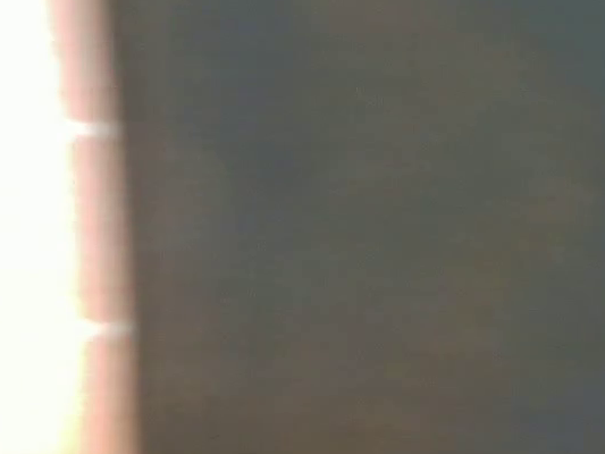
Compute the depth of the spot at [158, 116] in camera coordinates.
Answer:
21.6 cm
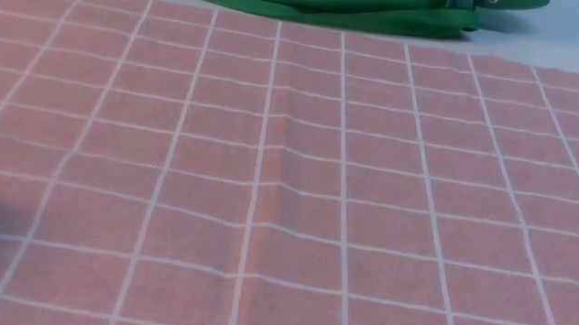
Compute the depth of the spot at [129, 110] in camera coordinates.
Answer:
48.4 cm
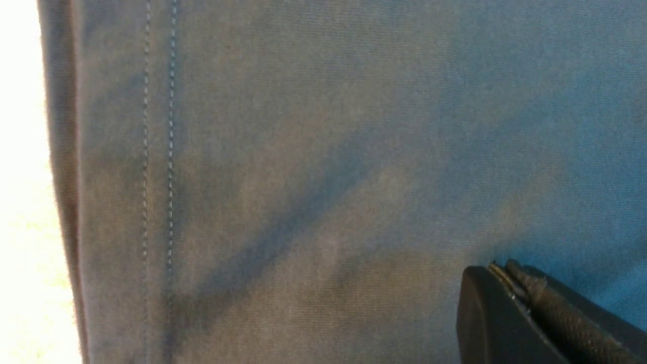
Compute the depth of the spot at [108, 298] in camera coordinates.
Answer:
13.4 cm
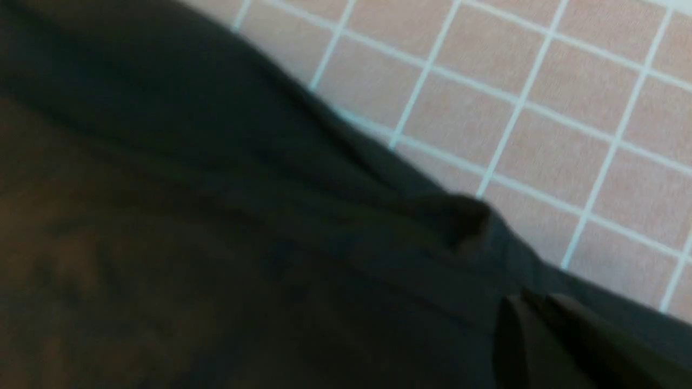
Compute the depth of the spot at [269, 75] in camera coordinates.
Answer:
24.0 cm
